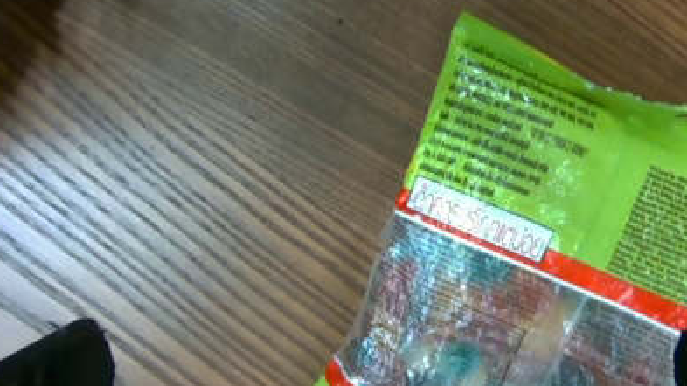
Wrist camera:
which one closer to camera, the spot at column 450, row 4 or the spot at column 196, row 294?

spot at column 450, row 4

Compute the depth of the spot at column 411, row 364 in camera coordinates. I need it in cm. Leave out the unit.

20.5

the depth at the spot at column 298, row 46 in cm? Leave out the unit.

20.8

Let me know the depth of the spot at column 308, row 58. I need it in cm. Leave out the unit.

20.8

Say whether the spot at column 532, row 114 is located less than 8.3 cm from the camera that shot this.

No

The spot at column 532, row 114 from the spot at column 614, row 213, distance in cm? Leave out the unit.

4.3

